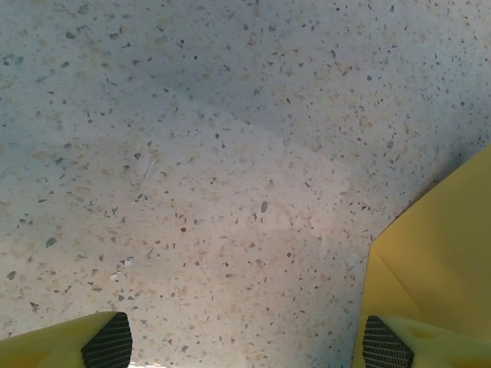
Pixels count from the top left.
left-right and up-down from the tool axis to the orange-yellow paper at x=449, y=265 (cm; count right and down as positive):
11.8, 5.2
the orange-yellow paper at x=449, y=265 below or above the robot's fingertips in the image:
above
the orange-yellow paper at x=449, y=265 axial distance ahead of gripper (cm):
9.8
